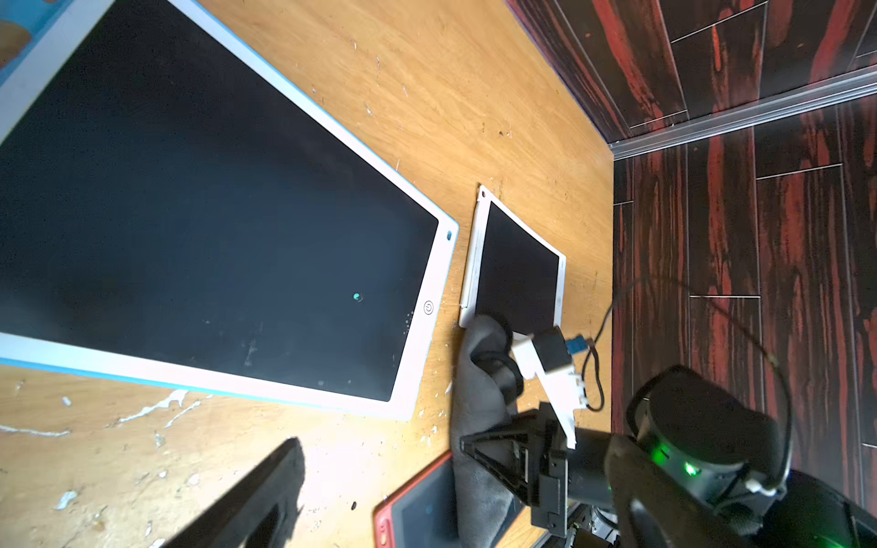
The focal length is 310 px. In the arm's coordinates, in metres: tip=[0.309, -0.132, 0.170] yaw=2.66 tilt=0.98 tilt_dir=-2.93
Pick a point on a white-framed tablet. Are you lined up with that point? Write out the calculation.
White-framed tablet: pixel (162, 368)
Going straight down, the gripper lands at: (265, 375)
Offset right in the image ≈ -0.050 m
Offset up in the image ≈ 0.011 m
Image right, in the arm's axes = (cos(yaw), sin(yaw)) = (cos(2.66), sin(2.66)) = (-0.886, 0.463)
Image up, in the arm's axes = (-sin(yaw), cos(yaw)) = (-0.463, -0.886)
Move = offset right × image right + offset up × image up = -0.050 × (-0.886, 0.463) + 0.011 × (-0.463, -0.886) = (0.039, -0.033) m
New position = tip + move = (0.309, -0.132) + (0.039, -0.033) = (0.348, -0.165) m
Distance to move = √(0.039² + (-0.033)²) = 0.051 m
Lined up (within 0.02 m)? 0.051 ≥ 0.02, so no
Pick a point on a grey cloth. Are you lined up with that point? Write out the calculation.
Grey cloth: pixel (479, 409)
Going straight down, the gripper lands at: (265, 375)
Offset right in the image ≈ 0.186 m
Offset up in the image ≈ -0.056 m
Image right, in the arm's axes = (cos(yaw), sin(yaw)) = (cos(2.66), sin(2.66)) = (-0.886, 0.463)
Image up, in the arm's axes = (-sin(yaw), cos(yaw)) = (-0.463, -0.886)
Move = offset right × image right + offset up × image up = 0.186 × (-0.886, 0.463) + (-0.056) × (-0.463, -0.886) = (-0.139, 0.136) m
New position = tip + move = (0.309, -0.132) + (-0.139, 0.136) = (0.170, 0.004) m
Distance to move = √((-0.139)² + 0.136²) = 0.194 m
Lined up (within 0.02 m)? 0.194 ≥ 0.02, so no
